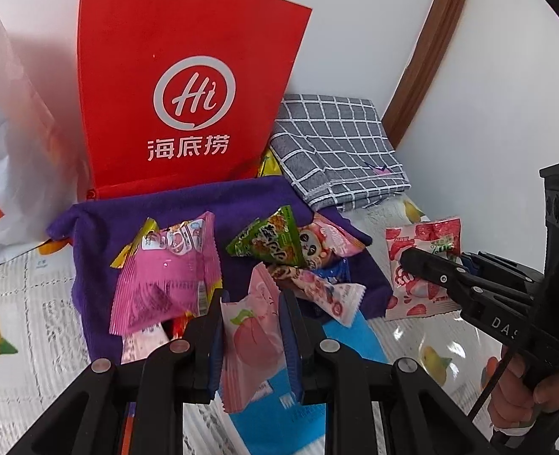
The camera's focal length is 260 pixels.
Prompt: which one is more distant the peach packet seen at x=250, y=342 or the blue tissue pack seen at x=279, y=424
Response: the blue tissue pack

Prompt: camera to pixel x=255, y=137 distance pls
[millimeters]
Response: 311 mm

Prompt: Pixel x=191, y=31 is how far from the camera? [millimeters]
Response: 168 mm

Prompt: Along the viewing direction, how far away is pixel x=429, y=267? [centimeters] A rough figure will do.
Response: 16 cm

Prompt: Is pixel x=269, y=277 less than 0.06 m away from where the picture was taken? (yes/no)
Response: no

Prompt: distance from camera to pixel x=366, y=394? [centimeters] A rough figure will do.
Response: 6 cm

